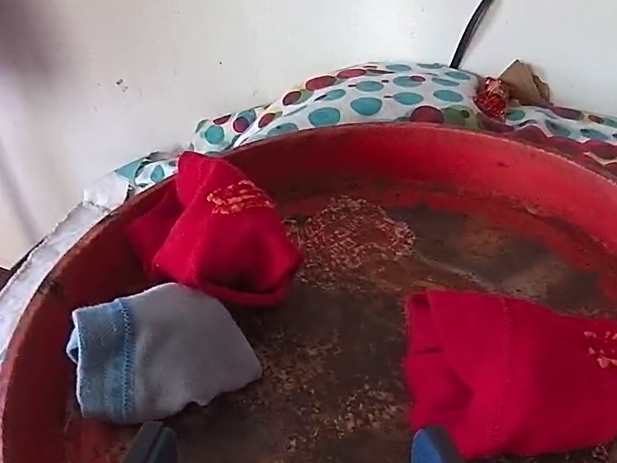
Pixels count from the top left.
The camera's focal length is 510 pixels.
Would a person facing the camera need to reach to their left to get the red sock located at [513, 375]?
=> yes
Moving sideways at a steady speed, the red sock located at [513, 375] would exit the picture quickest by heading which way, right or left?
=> right
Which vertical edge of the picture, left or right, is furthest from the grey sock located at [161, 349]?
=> right
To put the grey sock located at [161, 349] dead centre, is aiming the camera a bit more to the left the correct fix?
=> yes
